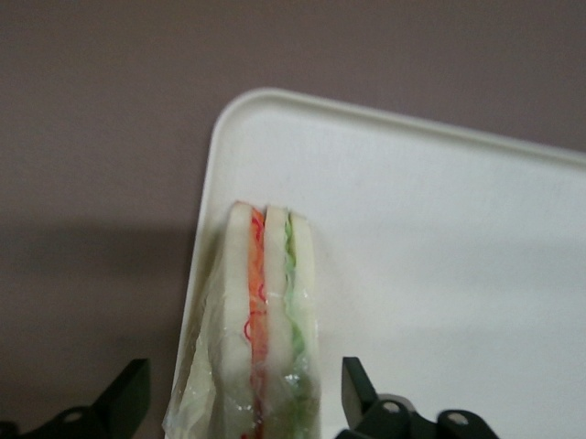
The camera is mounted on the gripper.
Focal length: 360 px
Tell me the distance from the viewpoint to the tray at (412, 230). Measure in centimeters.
That's 23.2cm.
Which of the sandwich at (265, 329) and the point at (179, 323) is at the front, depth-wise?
It's the sandwich at (265, 329).
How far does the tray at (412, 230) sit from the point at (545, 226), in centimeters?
roughly 9.7cm
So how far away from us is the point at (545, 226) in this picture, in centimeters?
Roughly 24.4cm.
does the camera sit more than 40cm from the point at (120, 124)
no
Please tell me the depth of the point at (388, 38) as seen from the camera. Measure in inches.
Looks like 8.9in.
